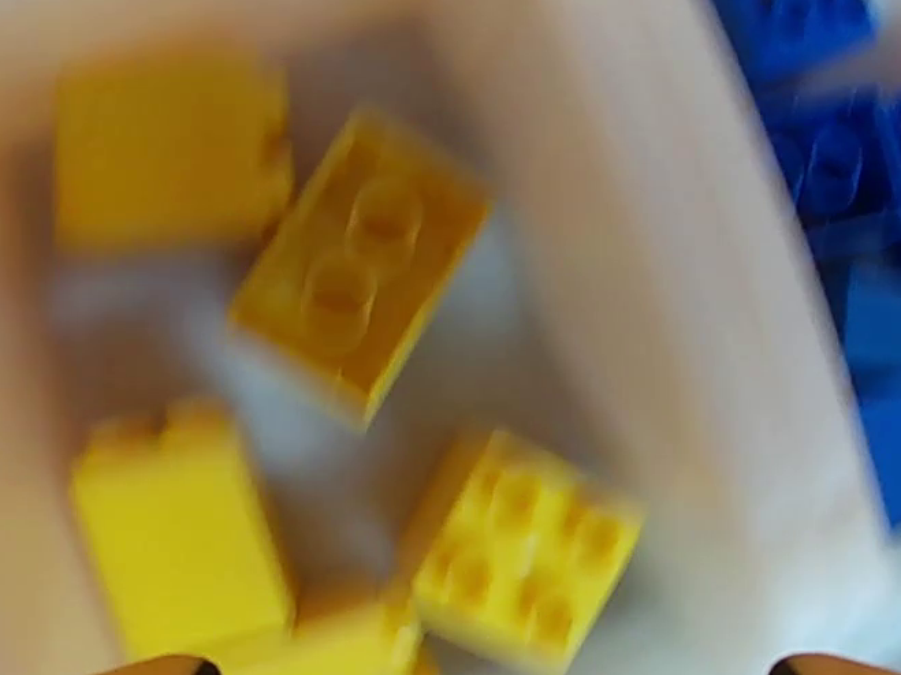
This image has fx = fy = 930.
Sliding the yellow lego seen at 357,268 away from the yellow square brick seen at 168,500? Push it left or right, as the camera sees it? right
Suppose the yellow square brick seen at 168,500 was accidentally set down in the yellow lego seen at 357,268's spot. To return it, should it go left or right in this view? left
